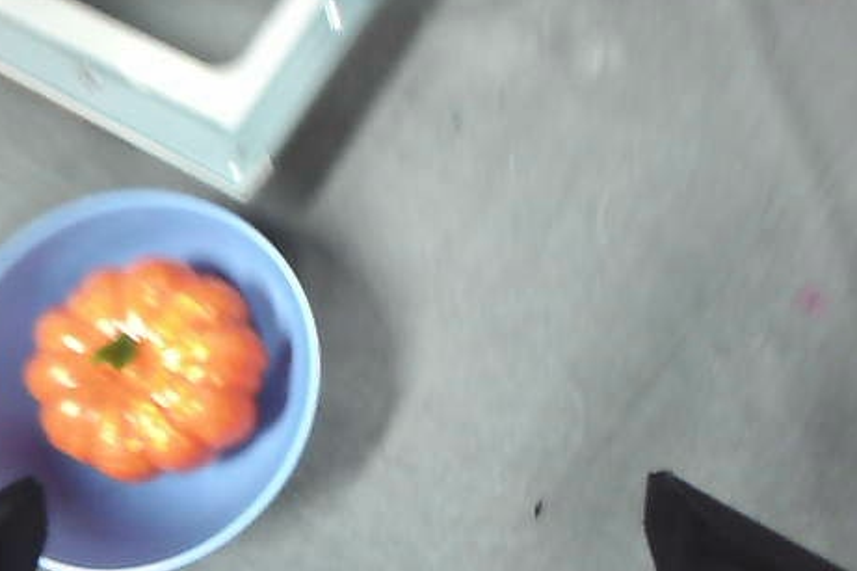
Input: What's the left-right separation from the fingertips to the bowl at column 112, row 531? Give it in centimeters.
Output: left: 8.2 centimeters
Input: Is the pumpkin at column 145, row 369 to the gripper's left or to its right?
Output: left
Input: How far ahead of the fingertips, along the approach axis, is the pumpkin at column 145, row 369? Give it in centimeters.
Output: 15.6 centimeters
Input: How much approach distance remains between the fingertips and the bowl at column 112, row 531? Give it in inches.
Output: 5.6 inches
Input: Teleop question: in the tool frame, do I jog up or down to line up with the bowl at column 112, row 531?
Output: down
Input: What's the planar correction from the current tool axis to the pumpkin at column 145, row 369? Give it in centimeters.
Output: left: 6.9 centimeters, down: 5.4 centimeters
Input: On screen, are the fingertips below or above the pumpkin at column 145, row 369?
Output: below
